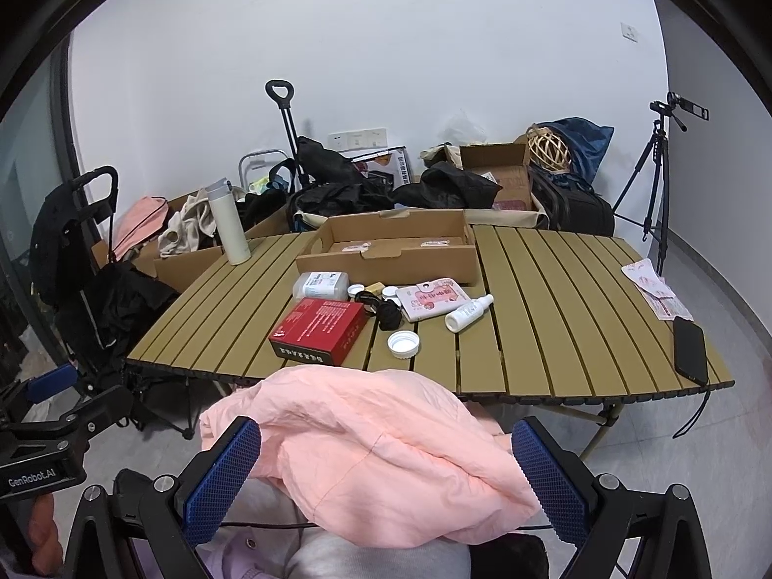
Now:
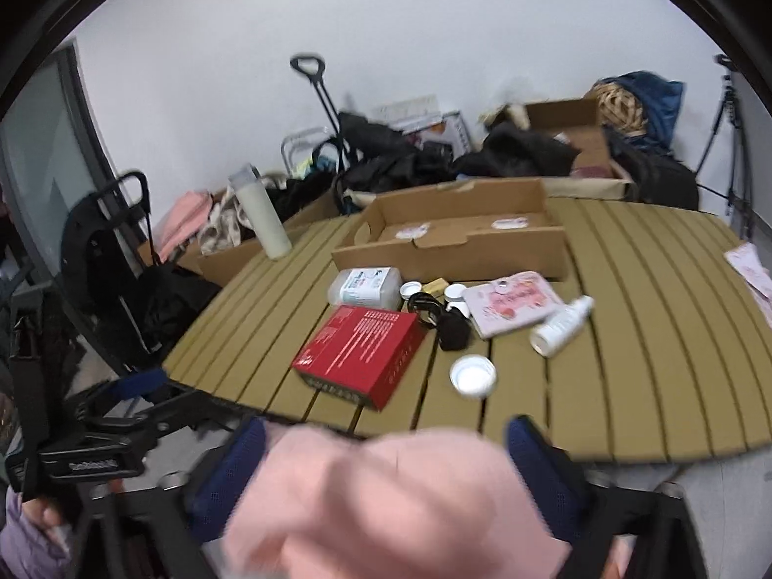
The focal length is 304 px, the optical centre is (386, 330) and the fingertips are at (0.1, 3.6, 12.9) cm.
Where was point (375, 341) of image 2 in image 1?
[333, 320]
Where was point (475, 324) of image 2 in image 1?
[405, 312]
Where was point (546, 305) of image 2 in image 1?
[458, 300]
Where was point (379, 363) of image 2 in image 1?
[337, 333]
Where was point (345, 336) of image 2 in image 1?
[309, 317]
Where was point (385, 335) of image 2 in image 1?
[340, 316]
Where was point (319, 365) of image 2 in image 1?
[292, 336]
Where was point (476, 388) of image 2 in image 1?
[407, 350]
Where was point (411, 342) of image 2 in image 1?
[359, 323]
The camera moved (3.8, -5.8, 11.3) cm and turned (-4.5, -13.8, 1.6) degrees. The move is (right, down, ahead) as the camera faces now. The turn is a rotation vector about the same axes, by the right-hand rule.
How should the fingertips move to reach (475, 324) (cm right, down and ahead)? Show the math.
Same point in image 1: (405, 312)
Lens distortion: small
Corrected for the turn = (405, 312) rotated by (4.5, 13.8, -1.6) degrees = (481, 285)
Shift in y = 285 − 324 = -39 px
Pixels from centre = 285 − 330 = -45 px
Depth = (focal length × move down − pixels from centre × move ahead) ÷ shift = (304 × (-5.8) − (-45) × 11.3) ÷ (-39) = (-1763.2 − (-508.5)) ÷ (-39) = -1254.7 ÷ (-39) = 32.2 cm
Right of the camera ≈ 9.7 cm
Down from the camera ≈ -0.6 cm
Offset = (right, down, depth) − fingertips = (9.7, -0.6, 32.2) − (0.1, 3.6, 12.9) = (9.6, -4.2, 19.3) cm
Would closing now pinch that exact spot? no
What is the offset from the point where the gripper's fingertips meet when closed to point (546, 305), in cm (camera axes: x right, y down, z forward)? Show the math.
Same point in image 1: (458, 300)
Lens distortion: large, but it mostly cancels out here
Corrected for the turn = (458, 300) rotated by (4.5, 13.8, -1.6) degrees = (542, 268)
Shift in y = 268 − 305 = -37 px
Pixels from centre = 268 − 330 = -62 px
Depth = (focal length × move down − pixels from centre × move ahead) ÷ shift = (304 × (-5.8) − (-62) × 11.3) ÷ (-37) = (-1763.2 − (-700.6)) ÷ (-37) = -1062.6 ÷ (-37) = 28.7 cm
Right of the camera ≈ 16.9 cm
Down from the camera ≈ -2.6 cm
Offset = (right, down, depth) − fingertips = (16.9, -2.6, 28.7) − (0.1, 3.6, 12.9) = (16.8, -6.2, 15.8) cm
Would closing now pinch that exact spot? no
